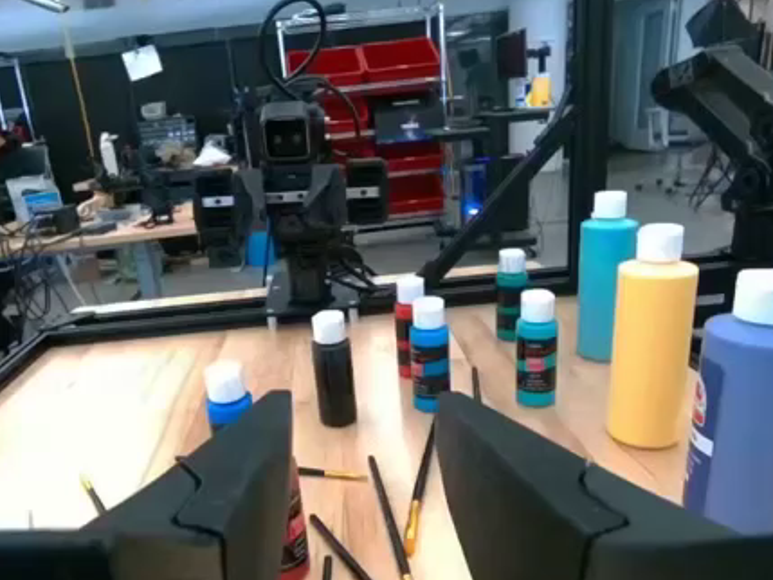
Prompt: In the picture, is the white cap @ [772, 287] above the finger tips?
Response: yes

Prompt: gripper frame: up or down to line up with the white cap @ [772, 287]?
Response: down

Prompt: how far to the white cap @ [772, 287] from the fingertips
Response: approx 10.8 inches

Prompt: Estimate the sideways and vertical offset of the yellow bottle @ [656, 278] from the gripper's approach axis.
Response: right by 8.6 inches and down by 2.0 inches

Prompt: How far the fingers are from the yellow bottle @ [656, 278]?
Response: approx 14.1 inches

